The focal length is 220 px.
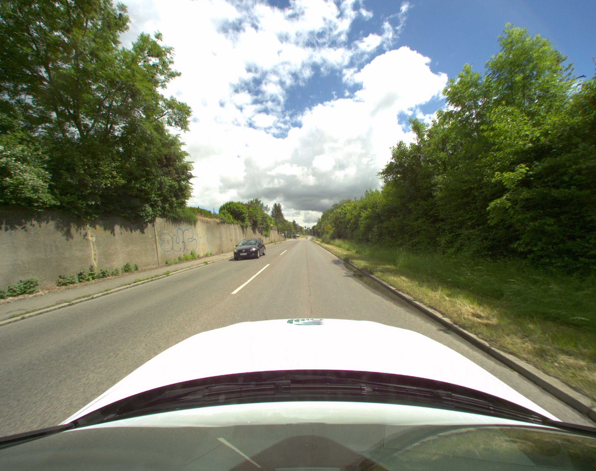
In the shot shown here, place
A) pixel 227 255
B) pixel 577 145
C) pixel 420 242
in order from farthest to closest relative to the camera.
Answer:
pixel 227 255 > pixel 420 242 > pixel 577 145

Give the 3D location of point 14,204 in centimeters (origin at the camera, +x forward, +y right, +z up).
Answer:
(666, -860, 87)

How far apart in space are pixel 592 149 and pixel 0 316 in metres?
13.6

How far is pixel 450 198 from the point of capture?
373 inches

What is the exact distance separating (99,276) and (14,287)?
2658 millimetres

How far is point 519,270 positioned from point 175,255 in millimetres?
16718

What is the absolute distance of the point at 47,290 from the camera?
7.11 metres

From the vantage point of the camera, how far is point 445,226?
1055cm

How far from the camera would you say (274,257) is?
52.4ft

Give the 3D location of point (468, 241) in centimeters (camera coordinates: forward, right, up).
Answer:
(869, 649, -29)

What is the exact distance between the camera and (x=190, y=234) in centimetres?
1687

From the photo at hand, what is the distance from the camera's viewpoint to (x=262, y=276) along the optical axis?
8335 millimetres

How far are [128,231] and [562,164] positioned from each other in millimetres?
15760

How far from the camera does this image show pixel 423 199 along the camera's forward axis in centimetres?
1261

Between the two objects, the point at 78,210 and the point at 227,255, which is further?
the point at 227,255

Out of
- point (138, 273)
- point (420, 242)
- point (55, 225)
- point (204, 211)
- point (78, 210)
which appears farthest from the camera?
point (204, 211)

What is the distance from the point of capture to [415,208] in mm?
12457

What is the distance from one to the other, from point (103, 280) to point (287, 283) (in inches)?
303

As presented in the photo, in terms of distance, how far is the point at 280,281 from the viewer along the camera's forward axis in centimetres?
747

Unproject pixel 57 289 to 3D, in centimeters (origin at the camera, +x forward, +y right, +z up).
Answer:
(725, -794, -178)

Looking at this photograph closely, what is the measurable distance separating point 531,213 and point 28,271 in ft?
47.3

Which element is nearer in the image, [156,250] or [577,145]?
[577,145]

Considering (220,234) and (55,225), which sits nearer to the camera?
(55,225)
